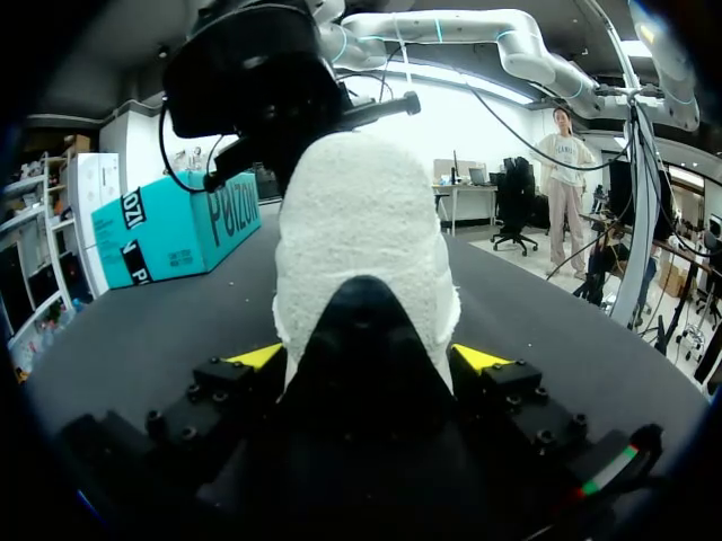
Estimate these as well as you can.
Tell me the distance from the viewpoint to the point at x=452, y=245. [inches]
14 inches
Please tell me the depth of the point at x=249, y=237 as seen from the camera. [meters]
0.52 meters
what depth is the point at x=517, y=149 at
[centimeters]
325 centimeters
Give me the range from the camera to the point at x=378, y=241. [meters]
0.07 meters
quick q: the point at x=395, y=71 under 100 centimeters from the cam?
No
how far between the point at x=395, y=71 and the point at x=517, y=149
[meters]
2.52 meters
